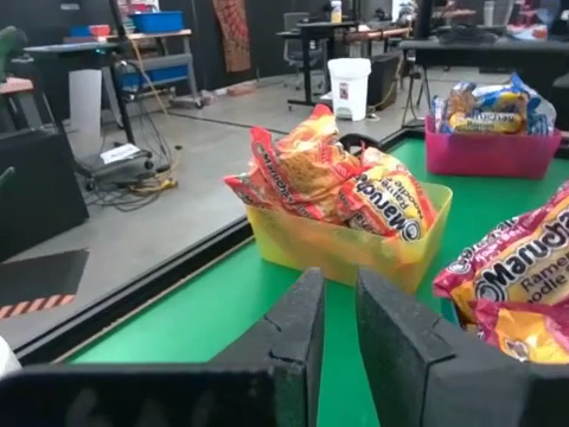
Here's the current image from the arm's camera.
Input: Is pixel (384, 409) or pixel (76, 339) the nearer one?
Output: pixel (384, 409)
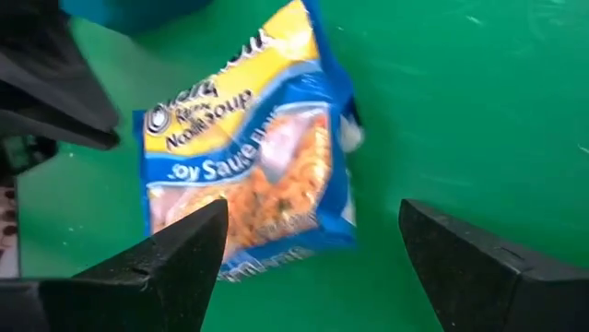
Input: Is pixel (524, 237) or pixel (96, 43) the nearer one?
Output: pixel (524, 237)
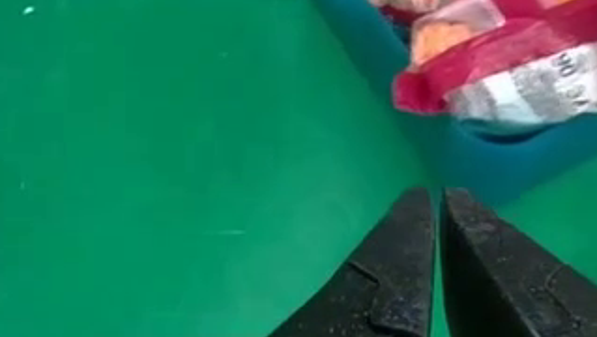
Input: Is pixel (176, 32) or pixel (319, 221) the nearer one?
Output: pixel (319, 221)
